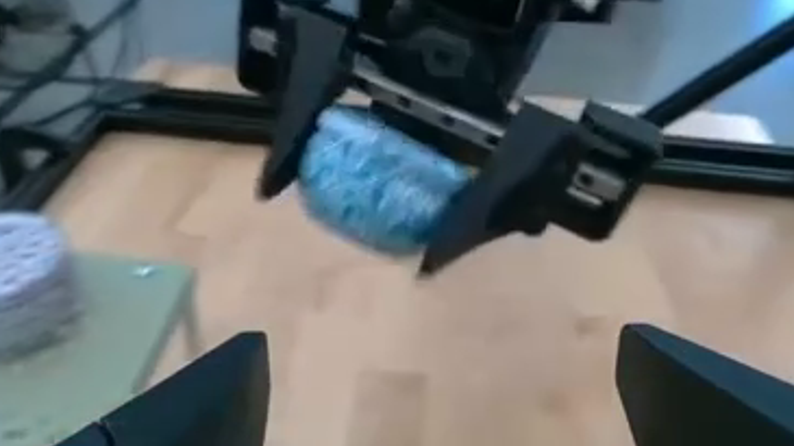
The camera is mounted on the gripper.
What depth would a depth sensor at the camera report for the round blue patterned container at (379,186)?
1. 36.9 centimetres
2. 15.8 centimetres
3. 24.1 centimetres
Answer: 3
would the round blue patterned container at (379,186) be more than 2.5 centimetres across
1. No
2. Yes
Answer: 2
